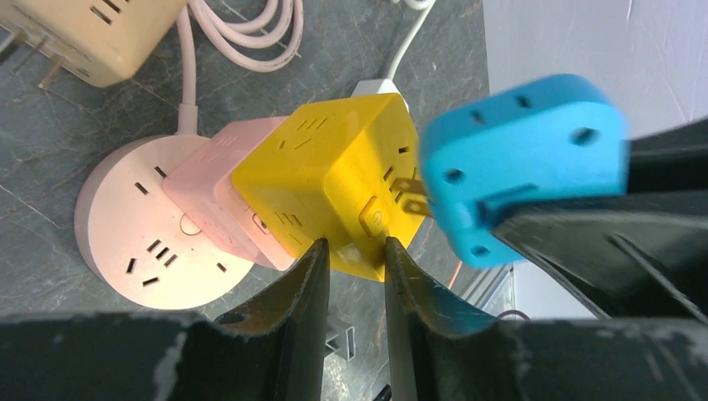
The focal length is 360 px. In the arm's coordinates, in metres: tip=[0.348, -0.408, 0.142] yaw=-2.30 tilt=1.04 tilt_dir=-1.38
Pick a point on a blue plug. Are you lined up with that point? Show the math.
Blue plug: at (522, 159)
Spot straight below the gripper: (355, 246)
Offset right in the image ≈ 0.001 m
Offset up in the image ≈ 0.037 m
Image right, in the arm's axes = (cos(yaw), sin(yaw)) = (cos(-2.30), sin(-2.30)) = (-0.666, -0.746)
Image up, in the arm's axes = (-sin(yaw), cos(yaw)) = (0.746, -0.666)
Move = offset right * image right + offset up * image up = 0.001 * (-0.666, -0.746) + 0.037 * (0.746, -0.666) = (0.027, -0.025) m
Goal = tip + move = (0.348, -0.408) + (0.027, -0.025) = (0.375, -0.433) m
Distance to move = sqrt(0.027^2 + (-0.025)^2) = 0.037 m
Lined up (within 0.02 m)? 0.037 >= 0.02, so no
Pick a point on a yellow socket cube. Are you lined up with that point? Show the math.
Yellow socket cube: at (334, 180)
Spot straight below the gripper: (355, 246)
Offset right in the image ≈ -0.019 m
Offset up in the image ≈ 0.029 m
Image right, in the arm's axes = (cos(yaw), sin(yaw)) = (cos(-2.30), sin(-2.30)) = (-0.666, -0.746)
Image up, in the arm's axes = (-sin(yaw), cos(yaw)) = (0.746, -0.666)
Move = offset right * image right + offset up * image up = -0.019 * (-0.666, -0.746) + 0.029 * (0.746, -0.666) = (0.034, -0.005) m
Goal = tip + move = (0.348, -0.408) + (0.034, -0.005) = (0.382, -0.413) m
Distance to move = sqrt(0.034^2 + (-0.005)^2) = 0.034 m
Lined up (within 0.02 m)? 0.034 >= 0.02, so no
